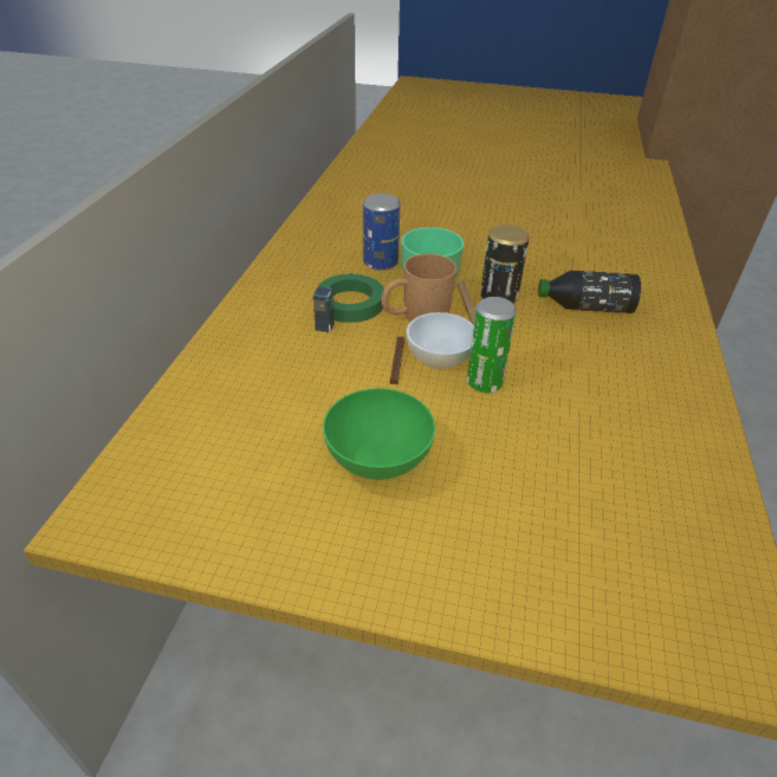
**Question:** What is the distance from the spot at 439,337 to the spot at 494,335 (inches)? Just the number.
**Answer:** 7

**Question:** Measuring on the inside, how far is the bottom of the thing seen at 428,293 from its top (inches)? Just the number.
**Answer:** 4

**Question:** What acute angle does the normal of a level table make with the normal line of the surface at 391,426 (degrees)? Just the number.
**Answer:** 47

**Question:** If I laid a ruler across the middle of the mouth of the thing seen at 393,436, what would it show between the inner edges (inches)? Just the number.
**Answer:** 5

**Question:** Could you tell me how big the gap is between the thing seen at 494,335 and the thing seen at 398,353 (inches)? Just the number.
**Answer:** 4

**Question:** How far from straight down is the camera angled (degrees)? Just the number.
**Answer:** 49

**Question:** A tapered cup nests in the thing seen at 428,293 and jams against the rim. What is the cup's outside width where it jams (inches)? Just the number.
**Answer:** 3

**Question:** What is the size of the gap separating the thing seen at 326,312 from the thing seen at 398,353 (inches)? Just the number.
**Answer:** 4

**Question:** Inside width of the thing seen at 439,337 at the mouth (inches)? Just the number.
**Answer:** 4

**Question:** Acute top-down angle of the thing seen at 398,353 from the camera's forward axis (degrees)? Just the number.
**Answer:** 5

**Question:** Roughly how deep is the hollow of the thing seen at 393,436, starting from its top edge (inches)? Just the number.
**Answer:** 2

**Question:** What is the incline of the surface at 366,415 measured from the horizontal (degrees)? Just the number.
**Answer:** 55

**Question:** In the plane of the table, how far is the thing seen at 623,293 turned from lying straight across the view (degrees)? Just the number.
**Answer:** 5

